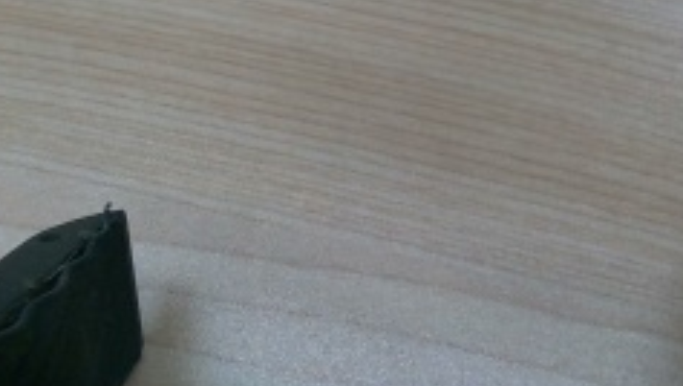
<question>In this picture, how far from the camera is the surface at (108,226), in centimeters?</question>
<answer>Roughly 7.8 centimeters.</answer>
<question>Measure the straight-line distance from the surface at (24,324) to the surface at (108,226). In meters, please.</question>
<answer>That's roughly 0.018 meters.</answer>
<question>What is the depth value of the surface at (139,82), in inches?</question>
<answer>Depth: 4.8 inches.</answer>
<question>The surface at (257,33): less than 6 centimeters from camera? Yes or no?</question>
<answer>no</answer>
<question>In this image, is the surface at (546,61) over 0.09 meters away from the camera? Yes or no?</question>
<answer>yes</answer>
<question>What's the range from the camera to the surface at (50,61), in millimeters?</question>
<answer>Around 125 millimeters.</answer>
